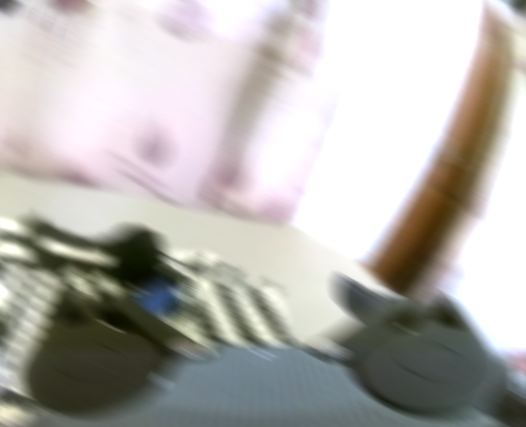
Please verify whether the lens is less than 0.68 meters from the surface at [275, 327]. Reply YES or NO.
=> YES
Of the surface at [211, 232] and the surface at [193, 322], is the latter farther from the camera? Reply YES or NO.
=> NO
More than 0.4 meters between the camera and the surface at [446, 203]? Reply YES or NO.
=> YES
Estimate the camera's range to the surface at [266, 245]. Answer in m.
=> 0.499 meters
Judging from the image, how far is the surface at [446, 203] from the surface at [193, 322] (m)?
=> 1.189 meters
